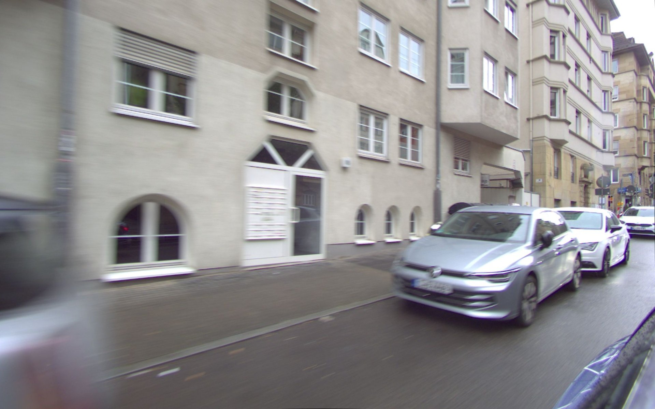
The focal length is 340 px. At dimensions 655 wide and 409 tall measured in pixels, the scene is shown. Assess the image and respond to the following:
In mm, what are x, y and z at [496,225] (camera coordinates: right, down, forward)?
(3561, 483, 6945)

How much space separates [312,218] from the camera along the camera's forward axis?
29.7 ft

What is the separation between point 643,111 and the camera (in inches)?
1605

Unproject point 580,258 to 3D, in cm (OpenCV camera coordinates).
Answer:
(464, 100, 611)

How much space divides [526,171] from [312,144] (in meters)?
13.1

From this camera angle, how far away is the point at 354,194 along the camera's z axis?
28.8 feet

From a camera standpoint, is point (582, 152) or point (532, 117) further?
point (582, 152)

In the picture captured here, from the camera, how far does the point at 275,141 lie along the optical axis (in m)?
8.59

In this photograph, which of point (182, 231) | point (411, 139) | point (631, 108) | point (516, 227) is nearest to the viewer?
point (182, 231)

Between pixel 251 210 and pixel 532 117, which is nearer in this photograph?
pixel 251 210

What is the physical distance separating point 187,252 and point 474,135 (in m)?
11.2

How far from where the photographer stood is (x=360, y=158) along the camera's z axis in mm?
8906

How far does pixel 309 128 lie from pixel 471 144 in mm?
7925

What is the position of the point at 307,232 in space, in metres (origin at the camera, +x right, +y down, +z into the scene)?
(-0.42, 0.85, 9.20)

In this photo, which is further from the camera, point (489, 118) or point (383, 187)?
point (489, 118)

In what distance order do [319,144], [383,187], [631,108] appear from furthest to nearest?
[631,108] → [383,187] → [319,144]

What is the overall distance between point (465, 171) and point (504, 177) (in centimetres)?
617

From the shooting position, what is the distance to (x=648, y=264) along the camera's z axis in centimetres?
869

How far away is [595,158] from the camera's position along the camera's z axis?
2534 centimetres

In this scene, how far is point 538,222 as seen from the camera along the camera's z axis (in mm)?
4945

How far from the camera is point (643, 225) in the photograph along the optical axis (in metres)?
15.6

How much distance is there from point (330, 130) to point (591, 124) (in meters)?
26.6

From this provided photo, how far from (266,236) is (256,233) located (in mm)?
229
